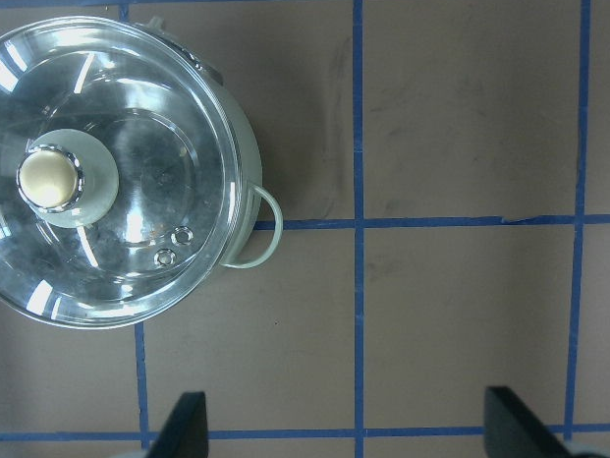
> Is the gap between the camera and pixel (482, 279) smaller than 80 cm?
yes
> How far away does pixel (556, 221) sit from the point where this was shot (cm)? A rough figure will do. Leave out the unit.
48
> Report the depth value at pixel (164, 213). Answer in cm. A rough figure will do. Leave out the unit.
38
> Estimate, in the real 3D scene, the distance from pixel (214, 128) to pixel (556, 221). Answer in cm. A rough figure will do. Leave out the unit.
37
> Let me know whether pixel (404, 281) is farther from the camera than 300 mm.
yes
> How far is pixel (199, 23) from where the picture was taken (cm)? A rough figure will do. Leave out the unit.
47
